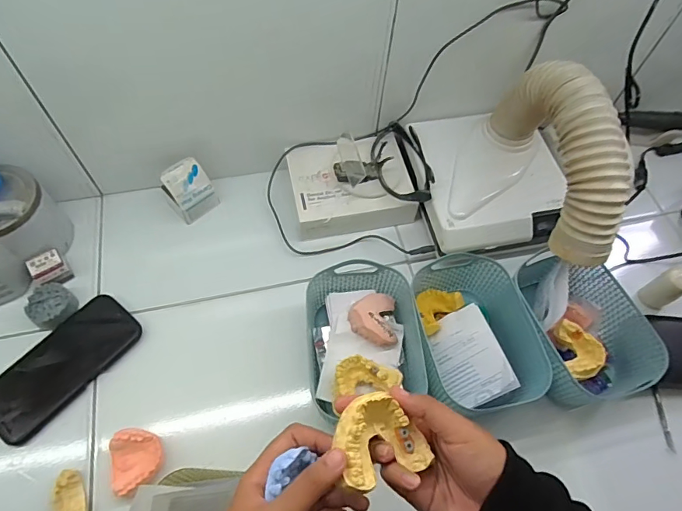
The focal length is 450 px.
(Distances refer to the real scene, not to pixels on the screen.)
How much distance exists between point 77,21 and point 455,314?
23.40 inches

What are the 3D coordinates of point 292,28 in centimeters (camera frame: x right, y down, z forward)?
(-6.4, -30.2, 59.5)

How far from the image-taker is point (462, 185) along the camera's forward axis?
585mm

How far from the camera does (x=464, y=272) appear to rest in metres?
0.54

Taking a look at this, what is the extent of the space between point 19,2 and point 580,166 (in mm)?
664

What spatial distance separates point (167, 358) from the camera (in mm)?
566

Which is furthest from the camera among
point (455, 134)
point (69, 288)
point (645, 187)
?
point (645, 187)

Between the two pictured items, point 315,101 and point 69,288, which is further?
point 315,101

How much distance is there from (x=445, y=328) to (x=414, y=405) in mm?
230

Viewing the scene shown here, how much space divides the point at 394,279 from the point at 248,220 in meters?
0.25

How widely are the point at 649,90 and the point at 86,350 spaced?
0.93m

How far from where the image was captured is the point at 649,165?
2.275 ft

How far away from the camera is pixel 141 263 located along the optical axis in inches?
23.31

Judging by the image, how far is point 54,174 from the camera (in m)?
0.61

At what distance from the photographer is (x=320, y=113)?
63.6cm

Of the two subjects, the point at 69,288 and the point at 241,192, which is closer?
the point at 69,288

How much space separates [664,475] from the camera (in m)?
0.50

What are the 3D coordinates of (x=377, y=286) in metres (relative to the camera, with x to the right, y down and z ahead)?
(0.043, 0.036, 0.526)

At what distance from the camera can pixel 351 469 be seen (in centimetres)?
27.9

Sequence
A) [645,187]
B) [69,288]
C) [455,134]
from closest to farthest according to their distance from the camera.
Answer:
1. [69,288]
2. [455,134]
3. [645,187]

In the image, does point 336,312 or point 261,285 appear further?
point 261,285

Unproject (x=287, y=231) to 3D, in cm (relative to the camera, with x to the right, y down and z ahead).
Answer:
(-7.3, -3.3, 60.8)

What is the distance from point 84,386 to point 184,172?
280mm
